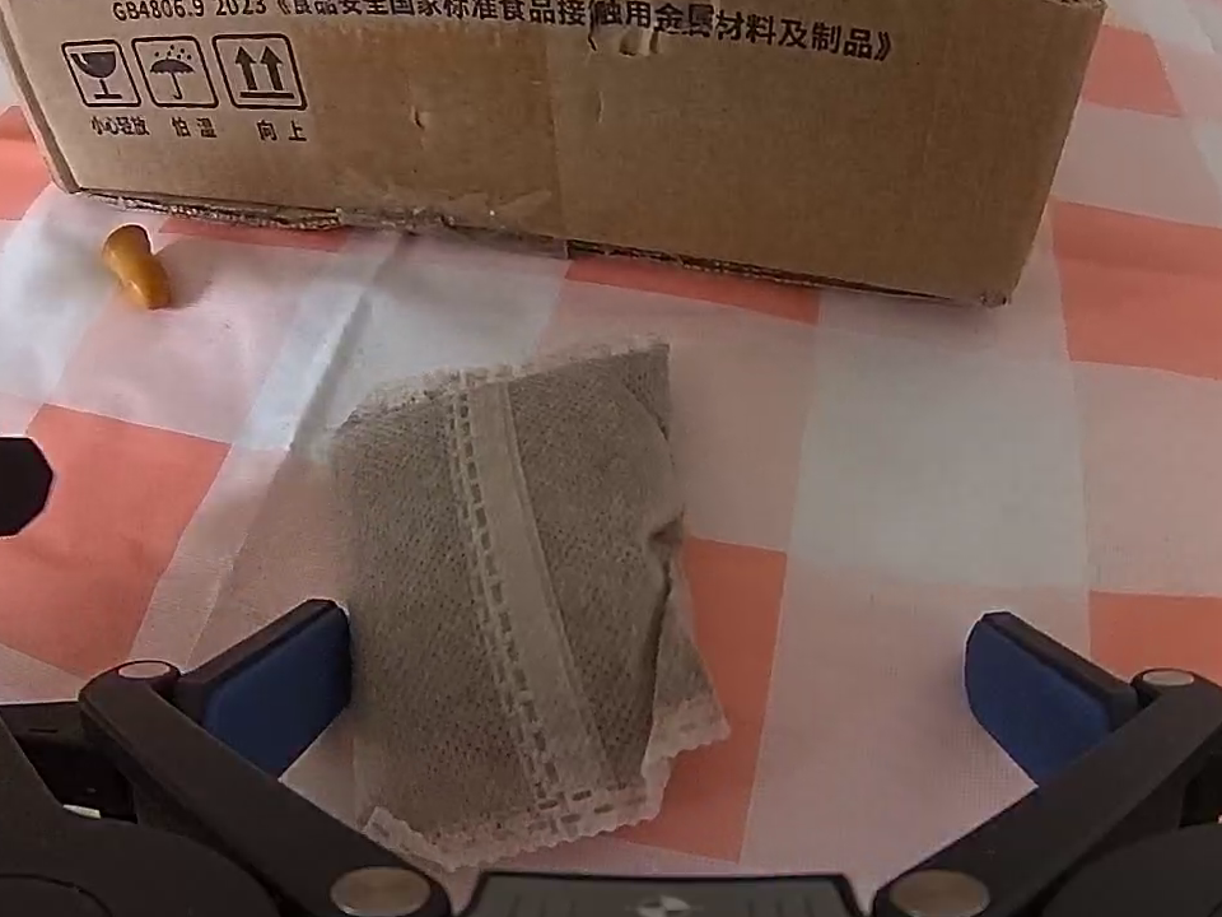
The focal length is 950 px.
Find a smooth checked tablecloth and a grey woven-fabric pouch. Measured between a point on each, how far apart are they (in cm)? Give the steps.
Smooth checked tablecloth: at (1180, 341), depth ~ 19.5 cm
Grey woven-fabric pouch: at (518, 583), depth ~ 13.9 cm
Gap in the image plane ~ 14.6 cm
Depth gap = 19.5 - 13.9 = 5.6 cm
Straight-line distance = sqrt(gap in the image plane**2 + depth gap**2) = sqrt(14.6**2 + 5.6**2) = 15.6 cm
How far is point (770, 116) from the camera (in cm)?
16.9
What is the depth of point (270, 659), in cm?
10.7
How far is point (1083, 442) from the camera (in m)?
0.18
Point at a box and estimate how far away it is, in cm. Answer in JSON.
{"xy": [569, 99], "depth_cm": 17.5}
